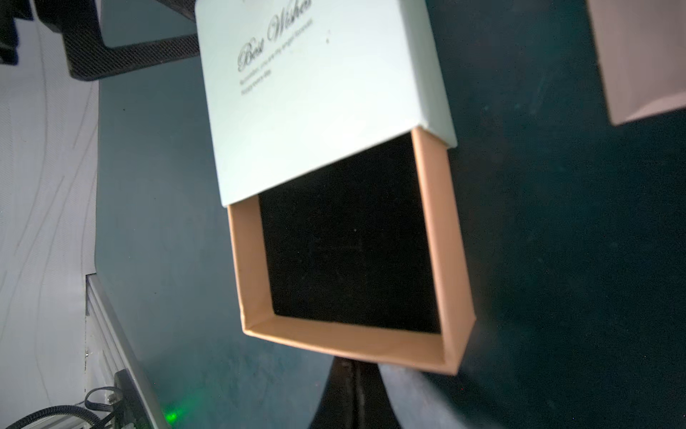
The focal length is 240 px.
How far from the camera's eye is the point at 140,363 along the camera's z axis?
294 mm

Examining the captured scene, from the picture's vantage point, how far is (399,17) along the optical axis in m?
0.063

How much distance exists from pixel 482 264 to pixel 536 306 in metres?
0.018

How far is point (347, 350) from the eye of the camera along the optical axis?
3.07 inches

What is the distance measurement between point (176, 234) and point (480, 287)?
24.4 centimetres

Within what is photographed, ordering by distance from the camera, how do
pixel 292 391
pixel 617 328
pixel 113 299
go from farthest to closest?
pixel 113 299 → pixel 292 391 → pixel 617 328

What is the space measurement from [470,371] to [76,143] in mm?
544

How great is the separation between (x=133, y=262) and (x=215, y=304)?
190 mm

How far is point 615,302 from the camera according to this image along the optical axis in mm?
66

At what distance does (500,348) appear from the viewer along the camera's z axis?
0.082 m

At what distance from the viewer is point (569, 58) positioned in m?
0.069

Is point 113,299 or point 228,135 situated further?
point 113,299

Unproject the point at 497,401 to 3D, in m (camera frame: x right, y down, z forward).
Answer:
(0.053, 0.061, 0.083)

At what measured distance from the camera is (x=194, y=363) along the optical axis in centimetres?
21.1

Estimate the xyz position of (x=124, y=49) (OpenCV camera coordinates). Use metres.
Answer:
(-0.114, -0.079, 0.125)

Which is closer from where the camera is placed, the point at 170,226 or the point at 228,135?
the point at 228,135

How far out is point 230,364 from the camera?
0.586 ft

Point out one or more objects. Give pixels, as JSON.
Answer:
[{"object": "tan drawer", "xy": [334, 340]}]
